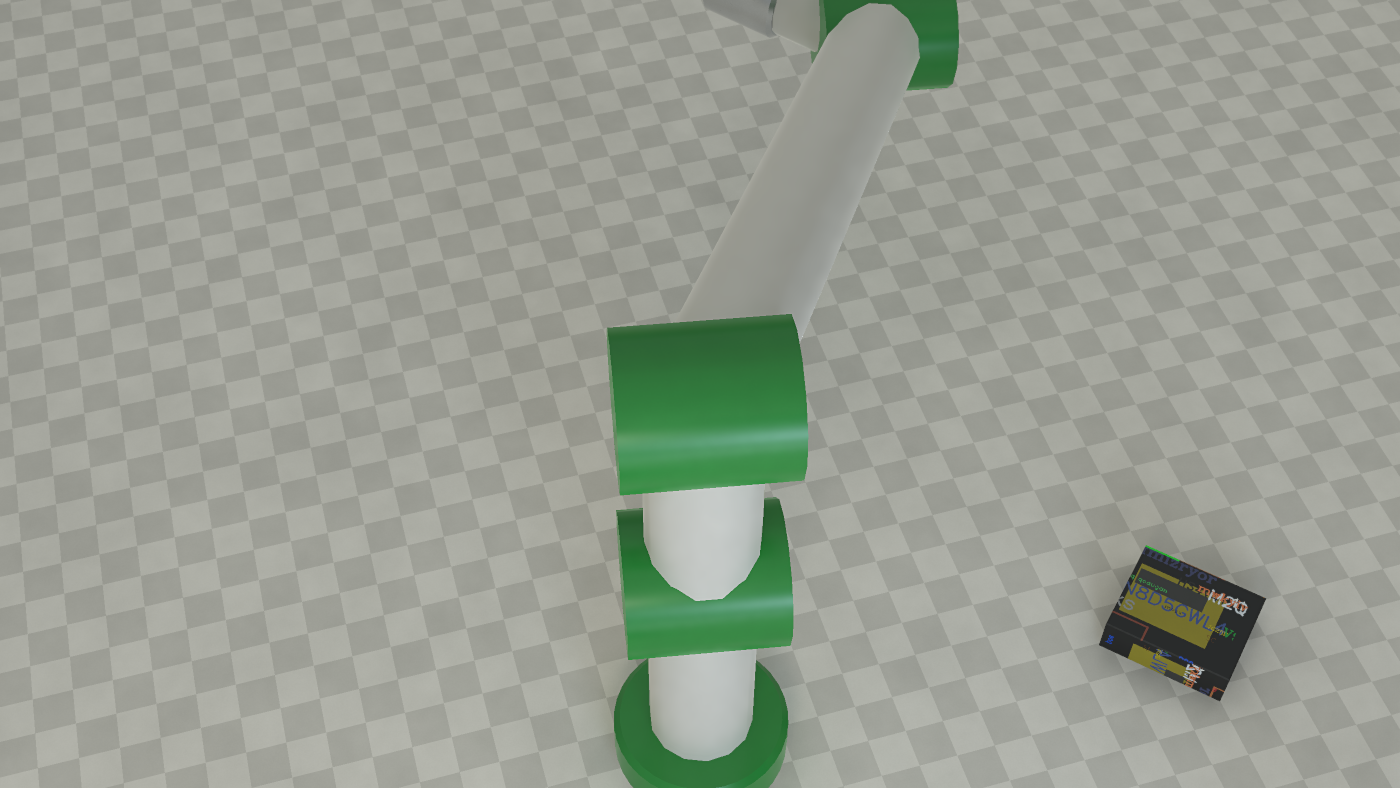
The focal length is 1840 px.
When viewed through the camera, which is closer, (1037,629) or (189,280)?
(1037,629)

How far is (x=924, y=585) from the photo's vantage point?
49.38 inches

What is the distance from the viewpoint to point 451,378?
136.5 cm

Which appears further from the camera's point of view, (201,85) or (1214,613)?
(201,85)

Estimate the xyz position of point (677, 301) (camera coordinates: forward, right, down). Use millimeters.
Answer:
(1414, -17, -71)

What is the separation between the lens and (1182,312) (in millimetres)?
1409

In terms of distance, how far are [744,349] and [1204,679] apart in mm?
485

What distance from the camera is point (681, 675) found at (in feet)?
3.460

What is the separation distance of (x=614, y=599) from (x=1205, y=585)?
39.5cm

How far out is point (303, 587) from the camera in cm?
125.0

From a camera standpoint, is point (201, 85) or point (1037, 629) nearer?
point (1037, 629)

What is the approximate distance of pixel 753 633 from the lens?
1.002 m

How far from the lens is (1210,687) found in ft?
3.915

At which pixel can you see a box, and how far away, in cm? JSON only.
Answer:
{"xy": [1182, 622], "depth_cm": 120.4}

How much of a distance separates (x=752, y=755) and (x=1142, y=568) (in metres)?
0.300

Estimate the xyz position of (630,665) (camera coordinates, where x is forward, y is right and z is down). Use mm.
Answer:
(1214, -46, 179)

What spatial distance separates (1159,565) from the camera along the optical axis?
48.49 inches

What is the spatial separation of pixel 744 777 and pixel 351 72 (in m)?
0.754
